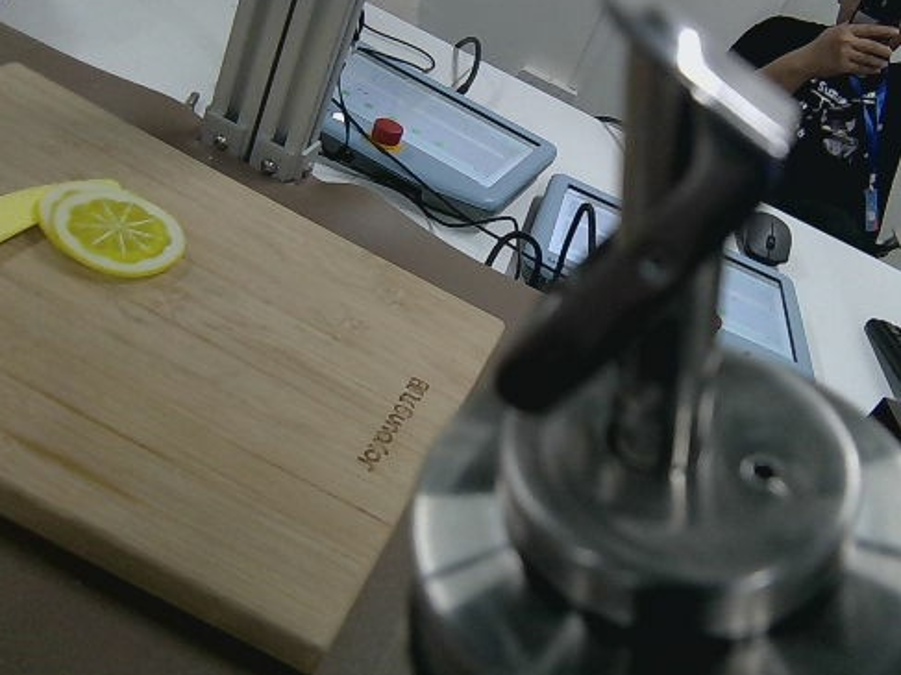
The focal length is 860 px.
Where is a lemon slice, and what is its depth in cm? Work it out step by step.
Location: (110, 228)
Edges: (43, 196), (174, 262)
Span in the image = √((174 - 43)² + (262 - 196)²) = 147 px
True span ≈ 6.7 cm
Depth = focal length × true span / span in the image = 860 × 6.7 / 147 = 39.2 cm
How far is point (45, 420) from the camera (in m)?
0.33
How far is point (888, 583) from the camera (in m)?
0.16
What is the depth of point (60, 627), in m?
0.28
